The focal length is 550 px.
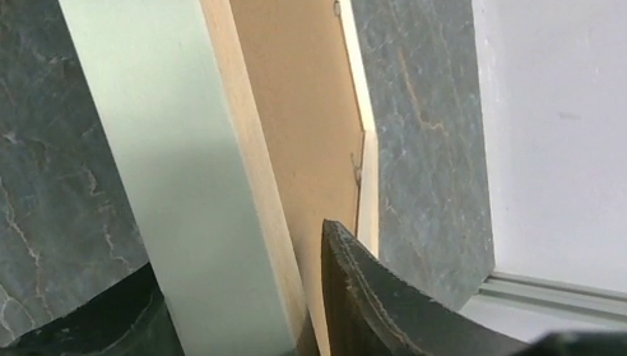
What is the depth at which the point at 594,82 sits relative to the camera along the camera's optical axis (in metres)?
0.582

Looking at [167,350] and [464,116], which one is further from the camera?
[464,116]

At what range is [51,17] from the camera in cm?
23.7

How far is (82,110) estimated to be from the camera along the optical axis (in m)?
0.252

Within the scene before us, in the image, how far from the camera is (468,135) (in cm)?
60.5

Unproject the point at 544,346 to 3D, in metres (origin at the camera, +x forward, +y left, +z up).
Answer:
(0.038, -0.015, -0.011)

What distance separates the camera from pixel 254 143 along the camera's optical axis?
9.5 centimetres

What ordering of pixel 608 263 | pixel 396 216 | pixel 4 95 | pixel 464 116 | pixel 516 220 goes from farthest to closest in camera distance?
1. pixel 516 220
2. pixel 608 263
3. pixel 464 116
4. pixel 396 216
5. pixel 4 95

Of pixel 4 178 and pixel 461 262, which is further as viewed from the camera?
pixel 461 262

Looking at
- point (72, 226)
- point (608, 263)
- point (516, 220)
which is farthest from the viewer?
point (516, 220)

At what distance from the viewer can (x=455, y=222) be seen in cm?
59.2

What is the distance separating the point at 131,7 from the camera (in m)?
0.078

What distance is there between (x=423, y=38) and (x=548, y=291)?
0.355 meters

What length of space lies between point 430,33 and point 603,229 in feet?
0.992

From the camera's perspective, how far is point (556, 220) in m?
0.657

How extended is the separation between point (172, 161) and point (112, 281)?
0.207m

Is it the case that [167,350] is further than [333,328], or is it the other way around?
[333,328]

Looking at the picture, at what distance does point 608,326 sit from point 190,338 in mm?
639

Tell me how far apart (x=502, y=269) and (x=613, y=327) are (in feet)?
0.442

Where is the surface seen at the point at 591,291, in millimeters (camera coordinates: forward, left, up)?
(656, -317, -130)

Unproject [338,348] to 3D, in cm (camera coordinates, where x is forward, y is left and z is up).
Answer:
(11.8, -0.5, -3.6)

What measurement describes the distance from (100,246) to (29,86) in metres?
0.083

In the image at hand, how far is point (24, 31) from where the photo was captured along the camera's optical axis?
0.228 metres
